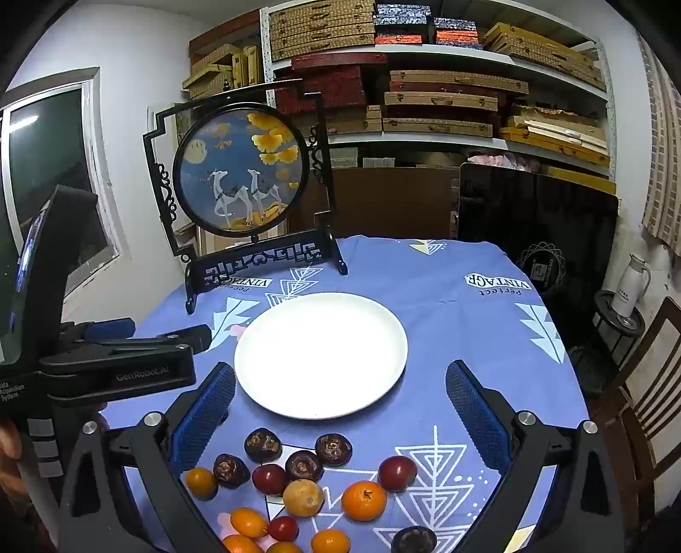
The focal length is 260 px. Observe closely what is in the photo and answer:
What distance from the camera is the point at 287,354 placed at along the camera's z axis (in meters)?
0.396

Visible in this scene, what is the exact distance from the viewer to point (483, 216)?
103.1 centimetres

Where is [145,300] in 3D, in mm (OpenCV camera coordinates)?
(-1119, 66, 1182)

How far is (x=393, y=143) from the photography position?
3.713 feet

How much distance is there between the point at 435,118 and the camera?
0.971 meters

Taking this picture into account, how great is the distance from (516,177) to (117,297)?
2021 mm

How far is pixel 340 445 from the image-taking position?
0.825 ft

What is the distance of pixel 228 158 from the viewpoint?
468mm

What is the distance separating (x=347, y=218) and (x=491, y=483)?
49.21 inches

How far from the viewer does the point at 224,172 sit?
0.482m

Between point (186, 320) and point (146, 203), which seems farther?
point (146, 203)

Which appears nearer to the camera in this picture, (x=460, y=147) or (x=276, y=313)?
(x=276, y=313)

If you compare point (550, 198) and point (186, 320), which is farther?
point (550, 198)

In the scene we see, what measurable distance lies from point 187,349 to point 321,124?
0.549 metres

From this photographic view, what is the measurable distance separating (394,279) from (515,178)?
862mm

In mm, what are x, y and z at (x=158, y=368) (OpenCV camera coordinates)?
(-84, 36, 94)

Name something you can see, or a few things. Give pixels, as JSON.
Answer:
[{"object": "white kettle", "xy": [630, 285]}]

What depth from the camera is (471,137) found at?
96.3 cm
